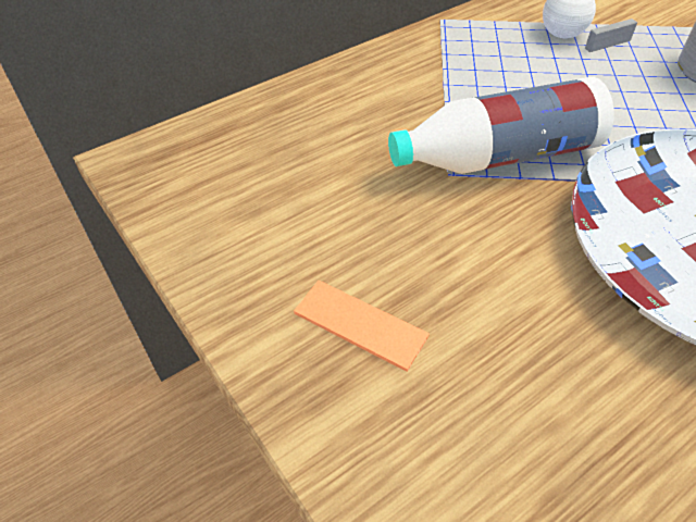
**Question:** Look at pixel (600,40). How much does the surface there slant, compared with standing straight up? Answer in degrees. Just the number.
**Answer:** 1

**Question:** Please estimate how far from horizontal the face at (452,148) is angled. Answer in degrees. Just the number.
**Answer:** 70

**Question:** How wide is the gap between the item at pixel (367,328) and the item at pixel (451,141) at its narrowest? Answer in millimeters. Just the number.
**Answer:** 129

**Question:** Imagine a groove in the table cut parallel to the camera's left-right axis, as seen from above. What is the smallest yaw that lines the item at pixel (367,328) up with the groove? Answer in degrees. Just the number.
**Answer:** 31

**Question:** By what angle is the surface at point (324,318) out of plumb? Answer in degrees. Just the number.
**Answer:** 89

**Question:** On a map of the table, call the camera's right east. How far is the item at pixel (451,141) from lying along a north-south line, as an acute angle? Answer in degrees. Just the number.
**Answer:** 75

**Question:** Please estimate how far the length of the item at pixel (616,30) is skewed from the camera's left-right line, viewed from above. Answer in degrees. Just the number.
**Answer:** 25

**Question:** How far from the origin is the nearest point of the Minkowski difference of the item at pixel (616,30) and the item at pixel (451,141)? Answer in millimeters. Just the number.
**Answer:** 138

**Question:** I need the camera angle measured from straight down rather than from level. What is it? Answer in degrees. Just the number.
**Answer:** 40

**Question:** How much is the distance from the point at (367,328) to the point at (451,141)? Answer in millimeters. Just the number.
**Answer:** 181

